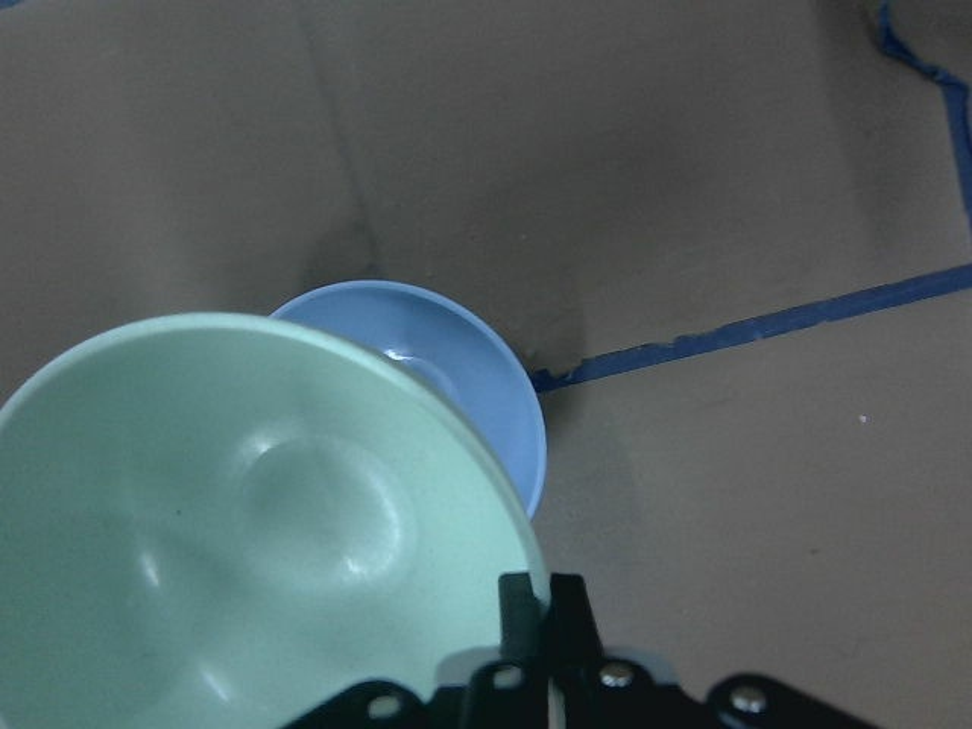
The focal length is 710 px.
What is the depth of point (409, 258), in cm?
31.5
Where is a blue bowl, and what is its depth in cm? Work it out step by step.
Location: (413, 325)
Edges: (333, 284), (545, 449)
Apparent span = sqrt((545 - 333)^2 + (449 - 284)^2) = 269 px
True span: about 11.2 cm
Distance = focal length * true span / apparent span = 710 * 11.2 / 269 = 29.6 cm
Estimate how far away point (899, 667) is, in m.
0.326
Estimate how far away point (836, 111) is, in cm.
28.3
